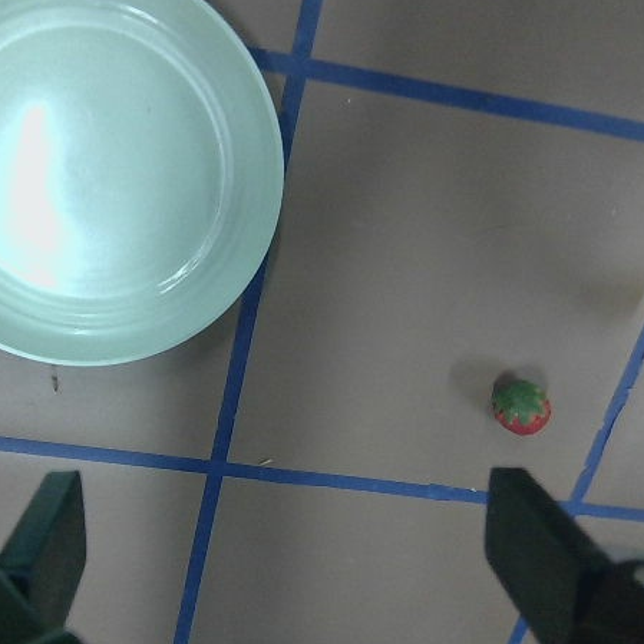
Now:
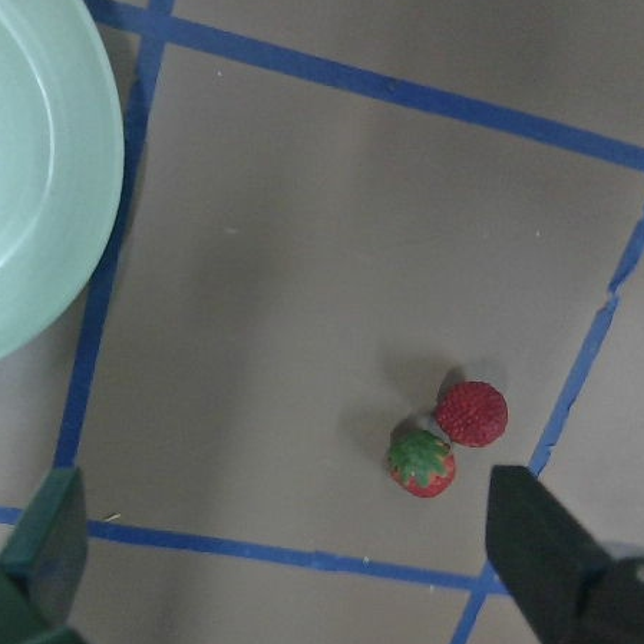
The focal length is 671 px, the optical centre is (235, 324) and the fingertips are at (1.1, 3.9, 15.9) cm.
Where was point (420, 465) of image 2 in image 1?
[523, 408]
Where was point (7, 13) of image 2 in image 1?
[186, 68]
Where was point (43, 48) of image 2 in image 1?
[214, 92]
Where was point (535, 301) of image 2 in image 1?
[612, 268]
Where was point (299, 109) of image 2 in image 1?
[412, 125]
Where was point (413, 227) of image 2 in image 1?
[507, 213]
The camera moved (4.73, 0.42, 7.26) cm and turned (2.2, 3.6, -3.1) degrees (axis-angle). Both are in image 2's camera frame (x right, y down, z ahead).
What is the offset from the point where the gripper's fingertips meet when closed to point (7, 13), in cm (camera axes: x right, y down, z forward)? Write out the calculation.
Match in image 1: (186, 68)
Lens distortion: small
Without the rotation = (186, 68) rotated by (-2.2, -3.6, 3.1) degrees = (158, 92)
Parallax in x = 158 - 7 = 151 px
Pixels from centre = 158 - 235 = -77 px
Depth = (focal length · move right - pixels from centre · move ahead) / parallax = (671 · 4.73 - (-77) · 7.26) / 151 = (3173.83 - (-559.02)) / 151 = 3732.85 / 151 = 24.7 cm
Right of the camera = (x - centre x) · depth / focal length = (7 - 235) · 24.7 / 671 = -8.4 cm
Down from the camera = (y - centre y) · depth / focal length = (13 - 324) · 24.7 / 671 = -11.4 cm
Offset = (right, down, depth) - fingertips = (-8.4, -11.4, 24.7) - (1.1, 3.9, 15.9) = (-9.5, -15.3, 8.8) cm
Between the fingers? no
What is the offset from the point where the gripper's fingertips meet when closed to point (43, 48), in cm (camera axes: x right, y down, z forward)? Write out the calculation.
Match in image 1: (214, 92)
Lens distortion: small
Without the rotation = (214, 92) rotated by (-2.2, -3.6, 3.1) degrees = (184, 118)
Parallax in x = 184 - 43 = 141 px
Pixels from centre = 184 - 235 = -51 px
Depth = (focal length · move right - pixels from centre · move ahead) / parallax = (671 · 4.73 - (-51) · 7.26) / 141 = (3173.83 - (-370.26)) / 141 = 3544.09 / 141 = 25.1 cm
Right of the camera = (x - centre x) · depth / focal length = (43 - 235) · 25.1 / 671 = -7.2 cm
Down from the camera = (y - centre y) · depth / focal length = (48 - 324) · 25.1 / 671 = -10.3 cm
Offset = (right, down, depth) - fingertips = (-7.2, -10.3, 25.1) - (1.1, 3.9, 15.9) = (-8.3, -14.2, 9.2) cm
Between the fingers? no
